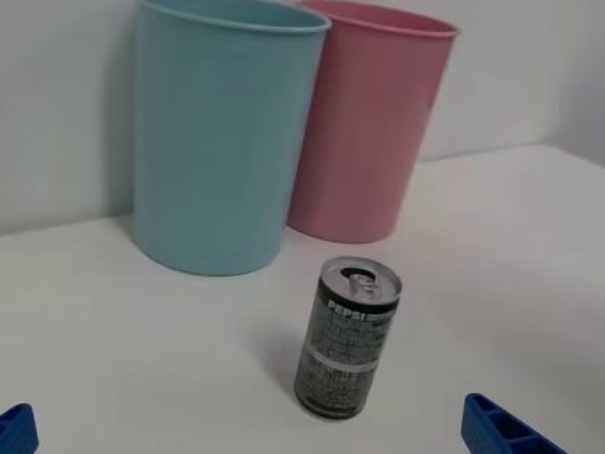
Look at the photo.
**Question:** gripper aperture needed for the can? In cm, please.
**Answer:** 5.1 centimetres

**Question:** Range to the can? In cm, please.
**Answer:** 35.7 centimetres

**Question:** What is the maximum extent of the can? In cm, please.
**Answer:** 11.4 centimetres

